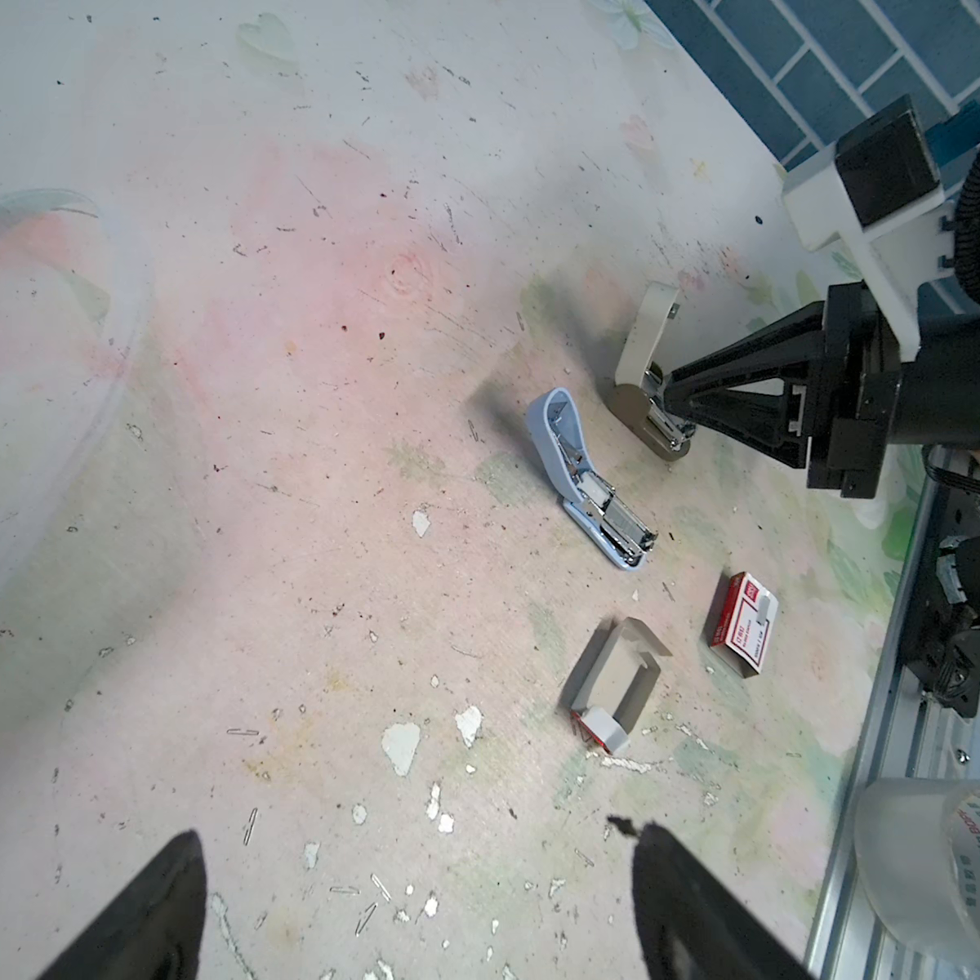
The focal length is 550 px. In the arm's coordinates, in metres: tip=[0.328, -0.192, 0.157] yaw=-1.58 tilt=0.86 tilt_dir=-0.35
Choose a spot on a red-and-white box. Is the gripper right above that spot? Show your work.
Red-and-white box: at (744, 627)
Going straight down, the gripper lands at: (279, 786)
Offset right in the picture ≈ 0.266 m
Offset up in the picture ≈ 0.072 m
Picture right, in the arm's axes = (cos(yaw), sin(yaw)) = (cos(-1.58), sin(-1.58)) = (-0.009, -1.000)
Picture up, in the arm's axes = (-sin(yaw), cos(yaw)) = (1.000, -0.009)
Move = offset right × picture right + offset up × picture up = 0.266 × (-0.009, -1.000) + 0.072 × (1.000, -0.009) = (0.070, -0.267) m
Target = tip + move = (0.328, -0.192) + (0.070, -0.267) = (0.398, -0.459) m
Distance to move = √(0.070² + (-0.267)²) = 0.276 m
Lined up (within 0.02 m)? 0.276 ≥ 0.02, so no
